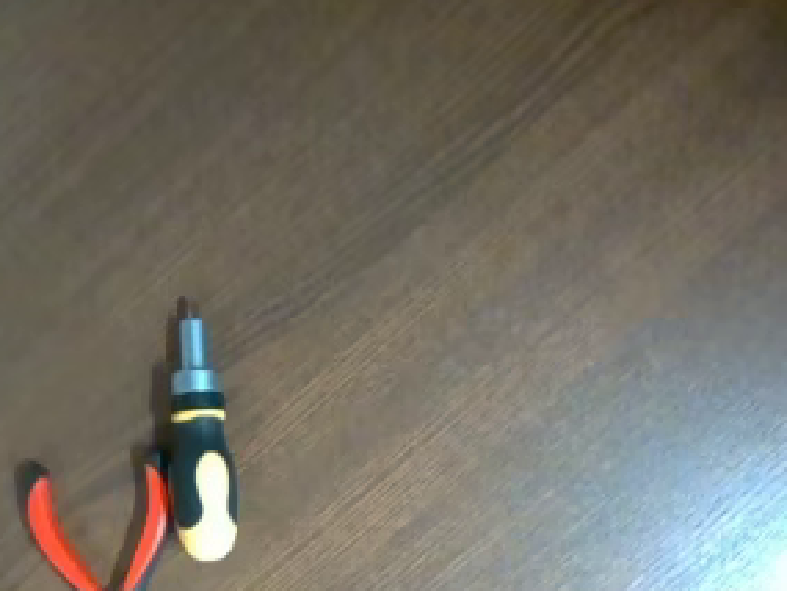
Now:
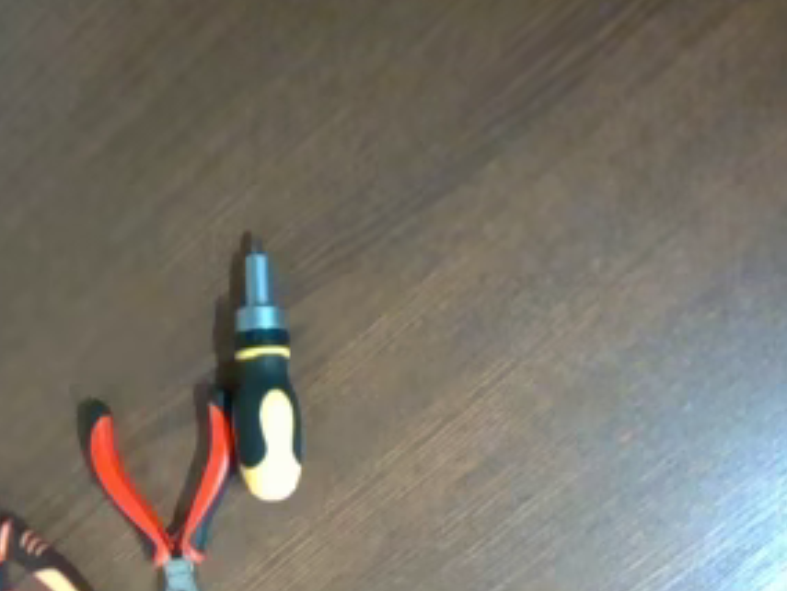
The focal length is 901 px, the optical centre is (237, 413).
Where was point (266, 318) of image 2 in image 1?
[202, 382]
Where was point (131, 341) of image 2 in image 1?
[69, 403]
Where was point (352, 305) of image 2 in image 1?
[285, 367]
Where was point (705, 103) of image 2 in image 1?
[614, 177]
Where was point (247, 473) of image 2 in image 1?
[183, 534]
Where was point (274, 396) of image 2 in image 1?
[210, 458]
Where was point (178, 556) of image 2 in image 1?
out of view
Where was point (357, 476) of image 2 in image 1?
[293, 535]
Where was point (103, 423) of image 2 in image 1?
[41, 486]
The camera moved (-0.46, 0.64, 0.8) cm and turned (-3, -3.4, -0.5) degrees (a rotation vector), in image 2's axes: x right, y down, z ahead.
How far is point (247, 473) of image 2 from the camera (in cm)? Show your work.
In image 1: (183, 534)
Lens distortion: small
Corrected for the turn = (183, 534) rotated by (3, 3.4, 0.5) degrees = (236, 486)
Shift in y = 486 − 473 = 13 px
Pixels from centre = 486 − 413 = 73 px
Depth = (focal length × move down − pixels from centre × move ahead) ÷ shift = (901 × 0.64 − 73 × 0.8) ÷ 13 = (576.64 − 58.4) ÷ 13 = 518.24 ÷ 13 = 39.9 cm
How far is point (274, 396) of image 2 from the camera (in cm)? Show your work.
In image 1: (210, 458)
Lens distortion: small
Corrected for the turn = (210, 458) rotated by (3, 3.4, 0.5) degrees = (263, 411)
Shift in y = 411 − 396 = 15 px
Pixels from centre = 411 − 413 = -2 px
Depth = (focal length × move down − pixels from centre × move ahead) ÷ shift = (901 × 0.64 − (-2) × 0.8) ÷ 15 = (576.64 − (-1.6)) ÷ 15 = 578.24 ÷ 15 = 38.5 cm
